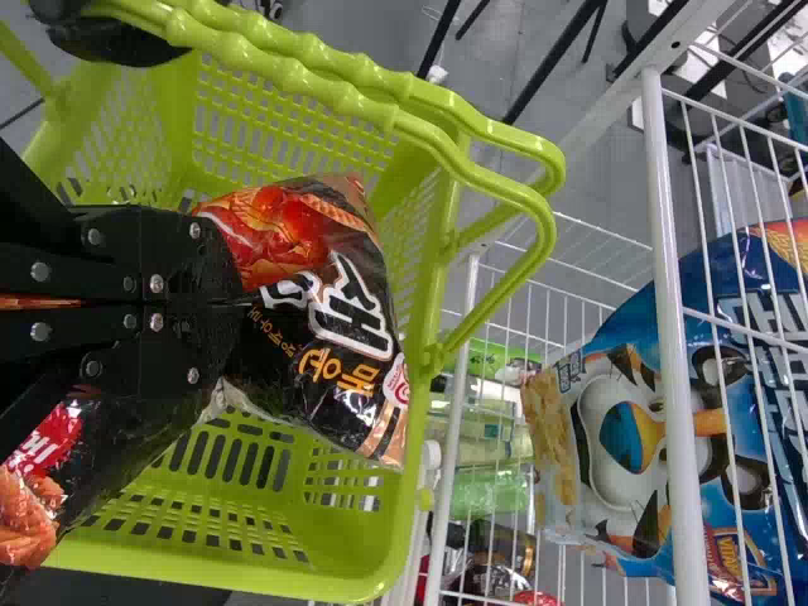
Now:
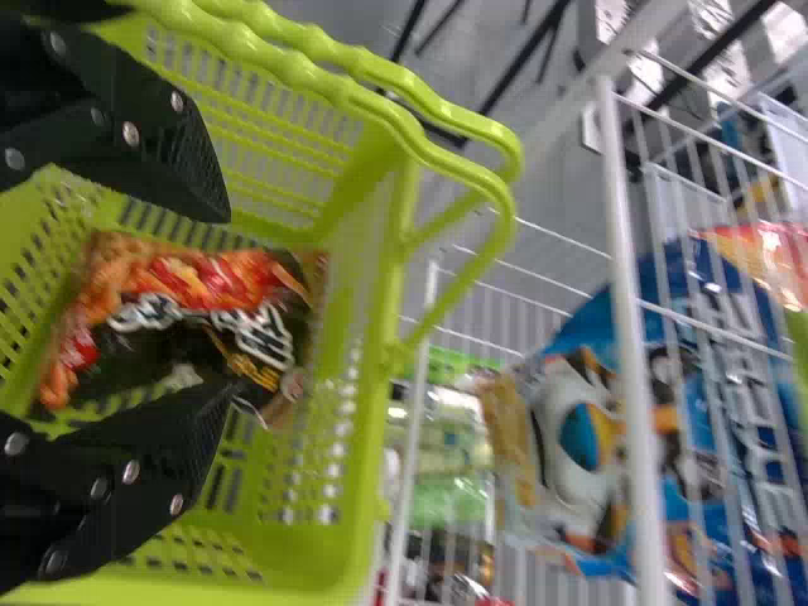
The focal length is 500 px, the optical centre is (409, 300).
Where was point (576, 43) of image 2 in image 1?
[625, 18]
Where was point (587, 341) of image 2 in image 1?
[631, 339]
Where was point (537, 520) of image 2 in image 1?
[578, 518]
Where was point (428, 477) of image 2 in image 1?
[470, 468]
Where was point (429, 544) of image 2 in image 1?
[469, 534]
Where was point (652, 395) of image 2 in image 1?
[695, 400]
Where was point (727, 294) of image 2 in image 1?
[781, 294]
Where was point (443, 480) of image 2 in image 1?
[485, 471]
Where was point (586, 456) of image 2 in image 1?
[629, 456]
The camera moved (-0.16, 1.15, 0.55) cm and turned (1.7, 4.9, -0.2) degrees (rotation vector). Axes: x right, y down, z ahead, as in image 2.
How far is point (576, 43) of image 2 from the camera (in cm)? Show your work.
In image 1: (625, 18)
Lens distortion: small
Without the rotation = (625, 18) rotated by (-1.7, -4.9, 0.2) degrees = (574, 46)
Parallax in y = 46 - 43 = 3 px, too small to triangulate
Estimated depth ≈ 226.4 cm
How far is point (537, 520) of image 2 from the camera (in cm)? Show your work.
In image 1: (578, 518)
Lens distortion: small
Without the rotation = (578, 518) rotated by (-1.7, -4.9, 0.2) degrees = (533, 531)
Parallax in y = 531 - 520 = 11 px
Pixels from centre = 531 - 300 = 231 px
Depth = (focal length × move down - pixels from centre × move ahead) / parallax = (500 × 1.15 - 231 × 0.55) / 11 = (575 - 127.05) / 11 = 447.95 / 11 = 40.7 cm
